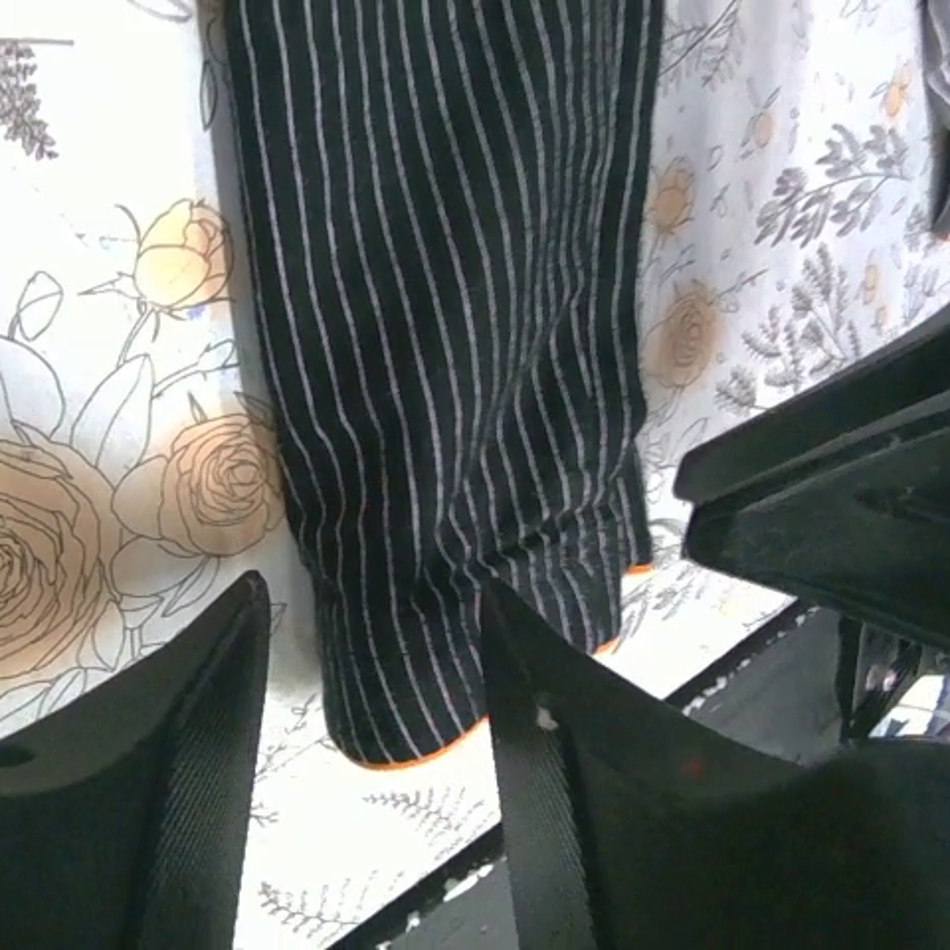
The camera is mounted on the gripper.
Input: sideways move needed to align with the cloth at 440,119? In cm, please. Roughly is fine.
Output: right 1
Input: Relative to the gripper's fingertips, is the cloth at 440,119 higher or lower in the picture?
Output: higher
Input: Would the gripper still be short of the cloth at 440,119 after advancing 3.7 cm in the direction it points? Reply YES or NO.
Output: YES
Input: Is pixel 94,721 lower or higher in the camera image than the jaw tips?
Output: lower
